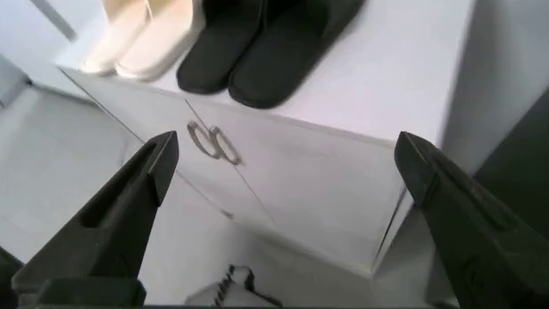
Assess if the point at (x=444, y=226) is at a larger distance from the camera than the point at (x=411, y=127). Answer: no
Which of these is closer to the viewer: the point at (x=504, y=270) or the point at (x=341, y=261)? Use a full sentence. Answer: Measured from the camera, the closer of the point at (x=504, y=270) and the point at (x=341, y=261) is the point at (x=504, y=270).
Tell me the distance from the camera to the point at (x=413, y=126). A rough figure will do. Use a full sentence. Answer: The point at (x=413, y=126) has a depth from the camera of 29 centimeters.
